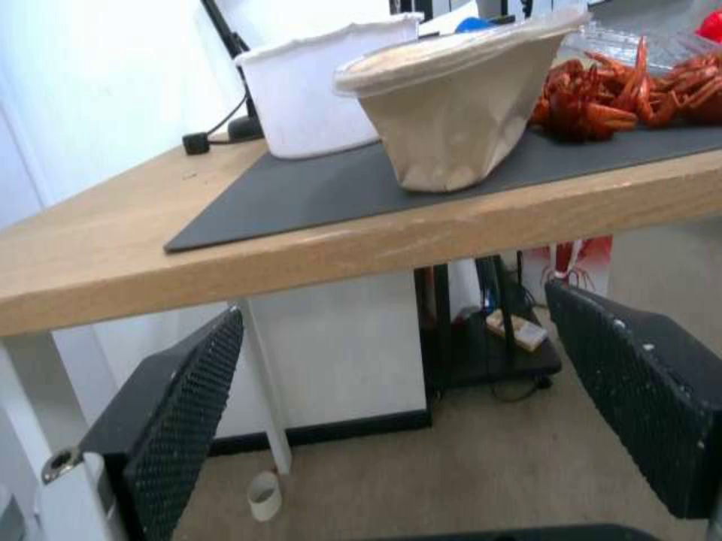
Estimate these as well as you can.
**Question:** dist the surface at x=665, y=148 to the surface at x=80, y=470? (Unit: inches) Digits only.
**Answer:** 12

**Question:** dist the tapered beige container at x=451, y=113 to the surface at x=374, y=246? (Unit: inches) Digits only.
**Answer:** 3

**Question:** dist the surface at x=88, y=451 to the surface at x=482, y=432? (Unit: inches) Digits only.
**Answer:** 43

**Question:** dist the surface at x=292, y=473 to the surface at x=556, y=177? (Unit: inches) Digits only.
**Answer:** 40

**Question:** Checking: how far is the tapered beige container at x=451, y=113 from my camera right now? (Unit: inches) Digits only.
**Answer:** 8

